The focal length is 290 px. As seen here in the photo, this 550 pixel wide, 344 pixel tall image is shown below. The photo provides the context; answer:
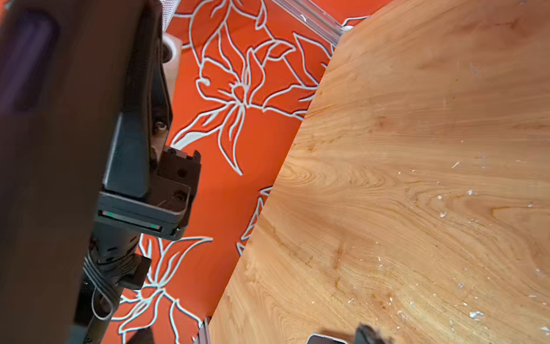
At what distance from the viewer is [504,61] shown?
287 mm

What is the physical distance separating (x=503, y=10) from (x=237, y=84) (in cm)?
49.7

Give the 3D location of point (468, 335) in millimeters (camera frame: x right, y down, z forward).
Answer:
(134, 107, 212)

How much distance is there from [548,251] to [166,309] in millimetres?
688

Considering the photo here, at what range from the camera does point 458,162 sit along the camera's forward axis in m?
0.282

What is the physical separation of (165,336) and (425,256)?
2.092ft

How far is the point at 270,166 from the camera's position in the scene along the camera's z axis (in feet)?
2.399

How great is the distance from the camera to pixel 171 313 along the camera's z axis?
0.672 meters

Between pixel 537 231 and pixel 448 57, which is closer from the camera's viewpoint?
pixel 537 231

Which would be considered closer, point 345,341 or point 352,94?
point 345,341

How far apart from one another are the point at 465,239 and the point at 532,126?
0.310ft

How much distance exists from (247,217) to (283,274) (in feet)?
0.900

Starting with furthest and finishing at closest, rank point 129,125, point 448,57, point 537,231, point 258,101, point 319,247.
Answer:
point 258,101
point 319,247
point 448,57
point 537,231
point 129,125

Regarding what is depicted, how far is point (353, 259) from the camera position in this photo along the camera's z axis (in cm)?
34.4

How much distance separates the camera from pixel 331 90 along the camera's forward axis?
0.617m

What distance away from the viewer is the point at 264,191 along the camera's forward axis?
2.394ft

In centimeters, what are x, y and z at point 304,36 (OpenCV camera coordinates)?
(6.9, -31.7, 73.9)

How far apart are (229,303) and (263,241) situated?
0.142 m

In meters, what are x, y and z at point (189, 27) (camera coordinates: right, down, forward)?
(-0.195, -0.304, 0.646)

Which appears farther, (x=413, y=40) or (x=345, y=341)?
(x=413, y=40)

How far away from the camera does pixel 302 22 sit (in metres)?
0.732

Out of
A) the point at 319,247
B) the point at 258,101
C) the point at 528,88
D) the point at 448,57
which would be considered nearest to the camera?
the point at 528,88

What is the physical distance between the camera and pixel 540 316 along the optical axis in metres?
0.185
